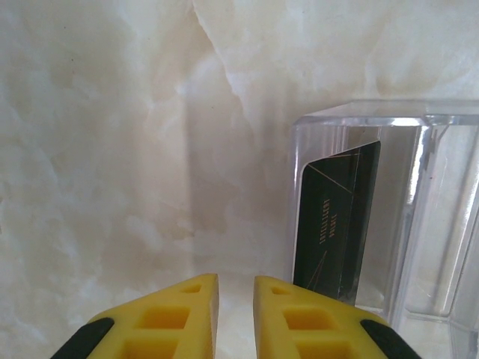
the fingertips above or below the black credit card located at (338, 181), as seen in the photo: below
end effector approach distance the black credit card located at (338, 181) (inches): 0.4
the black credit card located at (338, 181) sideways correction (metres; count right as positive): +0.030
